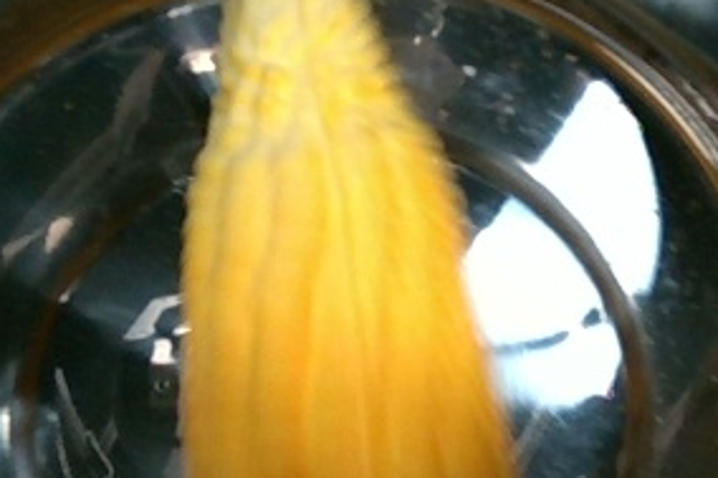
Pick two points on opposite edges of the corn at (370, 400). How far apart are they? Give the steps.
Real size ≈ 4.8 cm
Edges: (179, 424), (493, 385)
Size in pixels = √((493 - 179)² + (424 - 385)²) = 316 px
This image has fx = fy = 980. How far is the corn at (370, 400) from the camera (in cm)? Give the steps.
Depth = focal length × real size / size in pixels = 980 × 4.8 / 316 = 14.9 cm
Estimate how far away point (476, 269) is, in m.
0.225
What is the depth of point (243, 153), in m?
0.148
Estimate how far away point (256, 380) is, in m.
0.141
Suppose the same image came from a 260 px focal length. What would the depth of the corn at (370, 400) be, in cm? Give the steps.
Depth = focal length × real size / size in pixels = 260 × 4.8 / 316 = 3.9 cm
